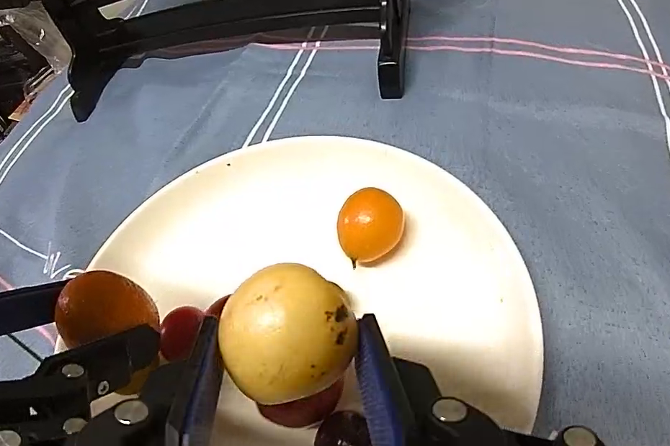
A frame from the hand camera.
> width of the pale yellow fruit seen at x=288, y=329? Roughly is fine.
3 cm
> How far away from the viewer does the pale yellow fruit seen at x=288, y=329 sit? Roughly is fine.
10 cm
